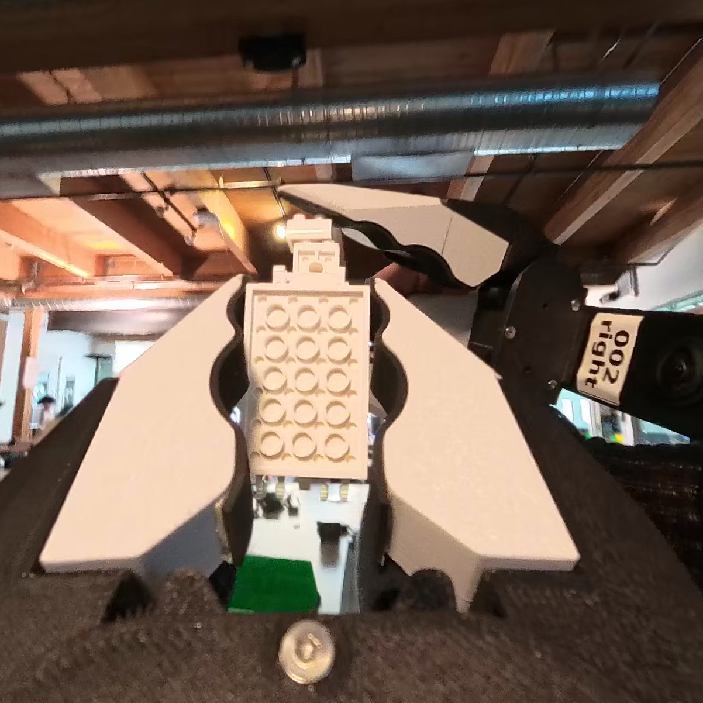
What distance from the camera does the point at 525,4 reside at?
2.054 meters

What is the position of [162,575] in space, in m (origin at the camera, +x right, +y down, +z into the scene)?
(-0.026, 0.030, 0.063)

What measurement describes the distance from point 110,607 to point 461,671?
0.041 metres

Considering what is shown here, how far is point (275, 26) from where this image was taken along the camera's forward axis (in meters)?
2.088

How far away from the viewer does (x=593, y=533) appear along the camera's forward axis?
7.1cm

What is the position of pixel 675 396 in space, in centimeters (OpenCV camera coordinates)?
(11.6, 1.6, 18.3)

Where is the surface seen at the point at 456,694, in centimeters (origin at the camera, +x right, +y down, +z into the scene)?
(1.0, 3.4, 5.0)

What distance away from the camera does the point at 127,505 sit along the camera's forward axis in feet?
0.223

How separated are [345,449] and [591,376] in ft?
0.509

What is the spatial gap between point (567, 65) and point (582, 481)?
12.594 feet

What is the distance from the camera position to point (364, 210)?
0.172 metres

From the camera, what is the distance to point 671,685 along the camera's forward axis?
2.21 inches

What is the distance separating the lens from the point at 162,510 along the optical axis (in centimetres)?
6.8

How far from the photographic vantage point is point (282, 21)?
2.059 metres

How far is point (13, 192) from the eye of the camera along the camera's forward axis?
2957mm
